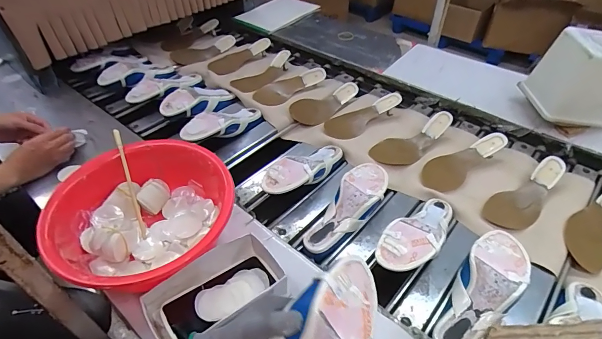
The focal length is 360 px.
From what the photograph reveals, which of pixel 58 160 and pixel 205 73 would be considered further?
pixel 205 73

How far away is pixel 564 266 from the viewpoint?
636mm

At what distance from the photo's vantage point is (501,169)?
2.638 ft

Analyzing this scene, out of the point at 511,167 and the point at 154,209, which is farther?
the point at 511,167

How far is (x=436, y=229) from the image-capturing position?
2.016ft

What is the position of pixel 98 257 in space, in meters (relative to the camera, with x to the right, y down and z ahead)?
(-0.338, 0.146, 0.593)

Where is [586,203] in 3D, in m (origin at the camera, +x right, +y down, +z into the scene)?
(0.576, 0.068, 0.718)

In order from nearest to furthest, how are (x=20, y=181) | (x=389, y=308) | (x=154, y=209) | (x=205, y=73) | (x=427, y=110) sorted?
(x=389, y=308) → (x=154, y=209) → (x=20, y=181) → (x=427, y=110) → (x=205, y=73)

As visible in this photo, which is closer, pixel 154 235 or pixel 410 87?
pixel 154 235

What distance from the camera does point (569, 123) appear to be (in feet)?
2.693

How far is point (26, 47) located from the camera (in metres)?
0.974

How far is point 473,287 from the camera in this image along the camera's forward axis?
1.817 ft

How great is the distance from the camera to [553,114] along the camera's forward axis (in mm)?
799

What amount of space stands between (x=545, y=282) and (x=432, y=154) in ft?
1.153

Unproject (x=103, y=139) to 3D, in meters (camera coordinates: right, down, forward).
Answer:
(-0.487, -0.074, 0.877)

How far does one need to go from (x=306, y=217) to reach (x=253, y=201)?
12.4 centimetres

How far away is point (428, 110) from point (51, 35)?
1.064 meters

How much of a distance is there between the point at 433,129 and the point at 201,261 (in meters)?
0.636

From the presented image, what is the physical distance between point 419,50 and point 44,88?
1.166m

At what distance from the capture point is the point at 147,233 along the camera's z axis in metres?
0.634

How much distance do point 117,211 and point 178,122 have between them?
0.383 m

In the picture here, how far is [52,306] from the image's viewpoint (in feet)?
1.607

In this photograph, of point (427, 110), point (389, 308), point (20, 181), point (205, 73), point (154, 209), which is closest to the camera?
point (389, 308)
